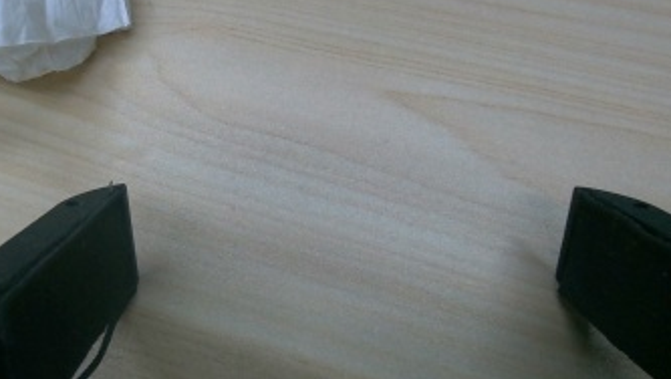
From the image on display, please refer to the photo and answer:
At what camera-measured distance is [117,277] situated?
0.246 ft

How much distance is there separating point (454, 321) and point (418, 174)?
0.035m

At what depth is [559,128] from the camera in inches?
4.68

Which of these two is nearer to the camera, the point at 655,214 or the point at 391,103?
the point at 655,214

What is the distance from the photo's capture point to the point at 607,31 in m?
0.134

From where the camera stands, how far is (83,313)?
0.216ft

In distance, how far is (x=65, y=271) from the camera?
0.061m

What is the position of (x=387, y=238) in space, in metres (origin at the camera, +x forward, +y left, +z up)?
(0.103, -0.012, -0.011)

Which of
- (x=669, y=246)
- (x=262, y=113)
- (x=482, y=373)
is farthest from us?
(x=262, y=113)

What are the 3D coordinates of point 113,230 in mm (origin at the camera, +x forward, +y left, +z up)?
(73, 38, -7)

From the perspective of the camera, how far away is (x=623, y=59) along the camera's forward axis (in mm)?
130

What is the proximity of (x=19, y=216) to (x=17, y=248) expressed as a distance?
52 millimetres

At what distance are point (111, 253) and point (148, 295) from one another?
0.025m

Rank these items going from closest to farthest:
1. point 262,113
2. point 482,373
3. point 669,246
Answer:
point 669,246, point 482,373, point 262,113

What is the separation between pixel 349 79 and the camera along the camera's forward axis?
121 mm

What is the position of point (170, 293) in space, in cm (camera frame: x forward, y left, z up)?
(9.4, 3.6, -2.3)

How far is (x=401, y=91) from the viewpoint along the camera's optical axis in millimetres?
121

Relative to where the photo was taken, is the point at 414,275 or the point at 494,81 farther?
the point at 494,81

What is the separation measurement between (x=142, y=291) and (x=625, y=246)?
3.62 inches

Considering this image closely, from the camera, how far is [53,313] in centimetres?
5.9

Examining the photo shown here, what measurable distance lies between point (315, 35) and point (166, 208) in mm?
66

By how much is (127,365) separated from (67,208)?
0.038 metres
